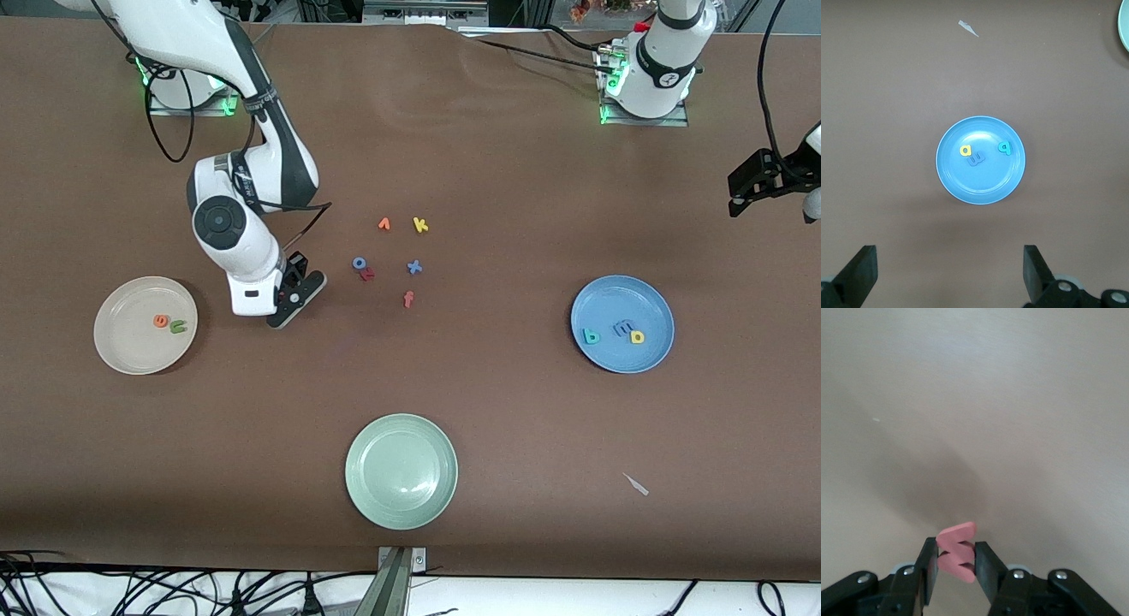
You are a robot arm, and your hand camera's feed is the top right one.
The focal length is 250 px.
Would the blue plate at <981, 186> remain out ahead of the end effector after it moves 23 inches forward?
no

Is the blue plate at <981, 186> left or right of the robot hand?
right

